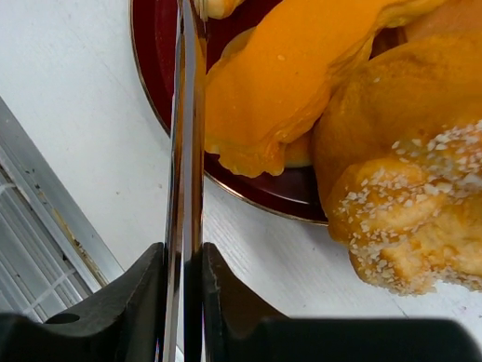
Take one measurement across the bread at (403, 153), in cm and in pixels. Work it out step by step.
Physical size ≈ 11.7 cm
Opposite edges: (403, 45), (403, 293)
Apparent size = 293 - 45 = 248 px
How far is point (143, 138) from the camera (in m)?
0.293
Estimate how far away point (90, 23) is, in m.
0.298
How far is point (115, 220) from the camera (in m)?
0.301
